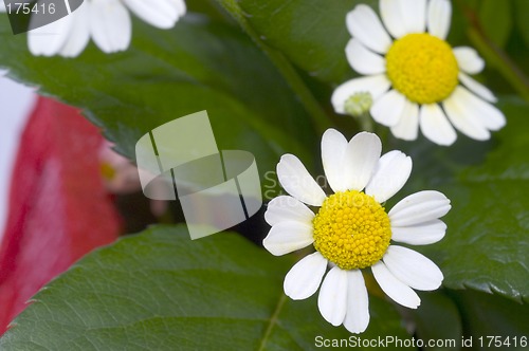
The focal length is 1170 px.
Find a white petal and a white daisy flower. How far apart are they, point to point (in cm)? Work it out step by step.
White petal: pixel (333, 158), depth ≈ 12.2 cm
White daisy flower: pixel (354, 228), depth ≈ 12.0 cm
Offset across the image ≈ 0.8 cm
Depth offset = 12.2 − 12.0 = 0.2 cm
Distance = √(offset across the image² + depth offset²) = √(0.8² + 0.2²) = 0.8 cm
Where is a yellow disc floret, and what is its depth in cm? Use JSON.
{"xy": [351, 229], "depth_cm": 12.0}
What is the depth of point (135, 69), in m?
0.150
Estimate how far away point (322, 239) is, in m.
0.120
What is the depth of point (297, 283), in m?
0.118
